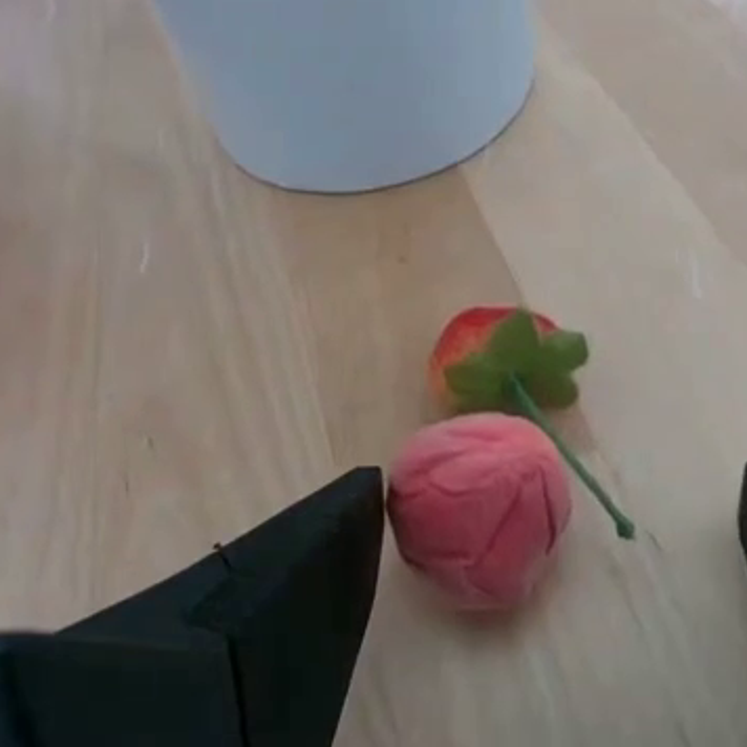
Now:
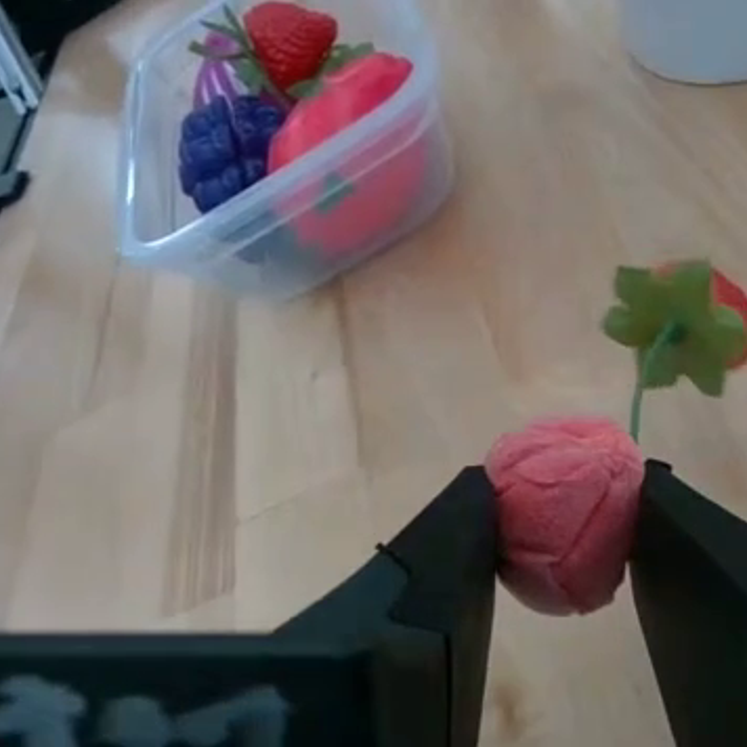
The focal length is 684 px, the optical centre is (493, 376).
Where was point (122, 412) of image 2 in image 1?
out of view
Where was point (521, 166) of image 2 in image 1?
[35, 246]
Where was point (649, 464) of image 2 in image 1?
on the gripper
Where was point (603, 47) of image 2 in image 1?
[198, 111]
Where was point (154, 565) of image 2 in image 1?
out of view
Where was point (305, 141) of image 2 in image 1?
out of view
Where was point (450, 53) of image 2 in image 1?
[32, 75]
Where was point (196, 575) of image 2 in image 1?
out of view
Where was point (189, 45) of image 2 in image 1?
out of view
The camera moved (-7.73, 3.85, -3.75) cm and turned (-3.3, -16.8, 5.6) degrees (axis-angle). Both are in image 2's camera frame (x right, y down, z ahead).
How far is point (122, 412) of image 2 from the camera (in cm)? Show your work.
Same point in image 1: out of view, so can't triangulate
Depth ≈ 26.0 cm
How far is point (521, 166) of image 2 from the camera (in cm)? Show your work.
Same point in image 1: (35, 246)
Lens distortion: small
With the camera's turn undone = (35, 246) rotated by (3.3, 16.8, -5.6) degrees = (270, 256)
Shift in x = 270 - 521 = -251 px
Pixels from centre = 270 - 493 = -223 px
Depth = (focal length · move right - pixels from centre · move ahead) / shift = (684 · (-7.73) - (-223) · (-3.75)) / (-251) = (-5287.32 - 836.25) / (-251) = -6123.57 / (-251) = 24.4 cm
